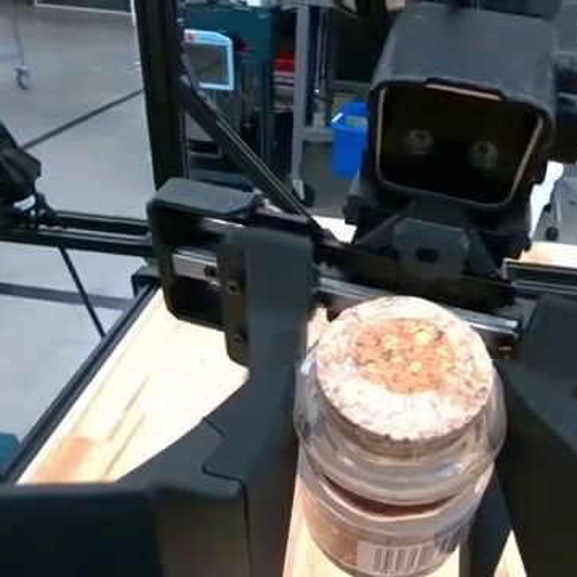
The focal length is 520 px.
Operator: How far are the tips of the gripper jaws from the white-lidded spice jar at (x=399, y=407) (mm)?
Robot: 27 millimeters.
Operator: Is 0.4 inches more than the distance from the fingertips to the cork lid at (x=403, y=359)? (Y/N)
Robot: N.
